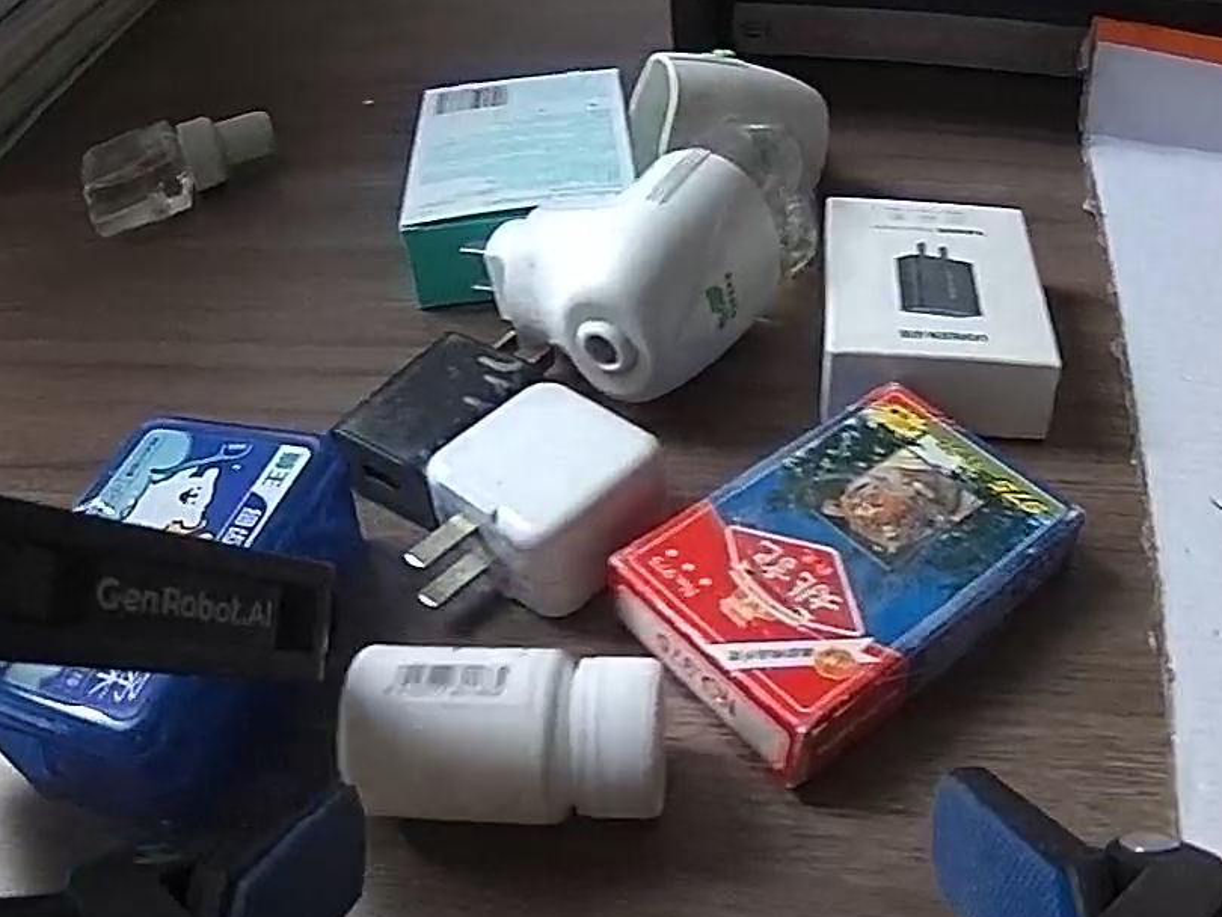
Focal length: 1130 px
[request] Would pushing the white pill bottle near [504, 730] to the right, as seen from the camera, move it toward the card pack?
[reply] yes
[request] If I drag the white pill bottle near [504, 730] straight toward the card pack, which way does it move in the image, left or right?
[reply] right
[request] Compared with the left side of the image, does the right side show more or less of the floss box near [159, 730]?
[reply] less
